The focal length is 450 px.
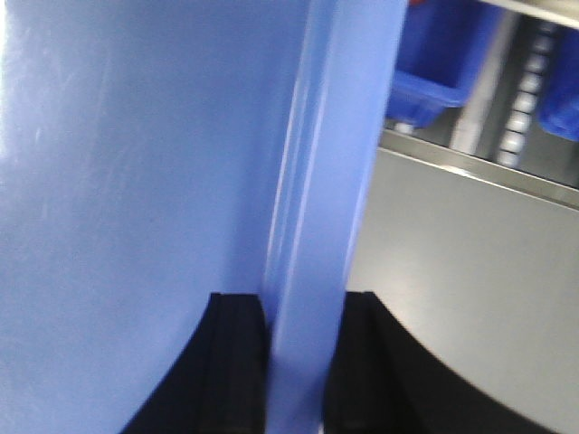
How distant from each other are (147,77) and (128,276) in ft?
0.230

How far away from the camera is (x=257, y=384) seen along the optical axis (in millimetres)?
81

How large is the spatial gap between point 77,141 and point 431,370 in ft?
0.463

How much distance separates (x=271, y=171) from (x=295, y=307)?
73 mm

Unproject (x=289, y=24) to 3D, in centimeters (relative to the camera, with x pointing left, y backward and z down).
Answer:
(0.0, -16.5, -6.5)

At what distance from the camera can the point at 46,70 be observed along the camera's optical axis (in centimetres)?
16.5

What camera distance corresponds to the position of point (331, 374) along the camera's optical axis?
90mm

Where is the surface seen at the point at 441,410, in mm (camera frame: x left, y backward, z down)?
(-22, -66, 31)

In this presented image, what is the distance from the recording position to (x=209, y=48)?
15.4 centimetres

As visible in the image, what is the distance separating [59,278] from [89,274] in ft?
0.048

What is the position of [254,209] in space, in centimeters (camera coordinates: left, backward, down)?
(1.2, -15.7, 0.3)

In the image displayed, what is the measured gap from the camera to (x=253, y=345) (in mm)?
89

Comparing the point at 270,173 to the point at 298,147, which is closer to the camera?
the point at 298,147

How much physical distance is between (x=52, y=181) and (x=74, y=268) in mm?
33

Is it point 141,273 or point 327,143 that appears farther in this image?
point 141,273

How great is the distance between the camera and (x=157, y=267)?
159mm

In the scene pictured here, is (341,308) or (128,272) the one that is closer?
(341,308)

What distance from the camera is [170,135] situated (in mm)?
154

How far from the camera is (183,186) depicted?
0.154 meters

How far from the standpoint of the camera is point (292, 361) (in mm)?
94

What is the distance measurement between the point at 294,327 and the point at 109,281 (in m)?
0.092
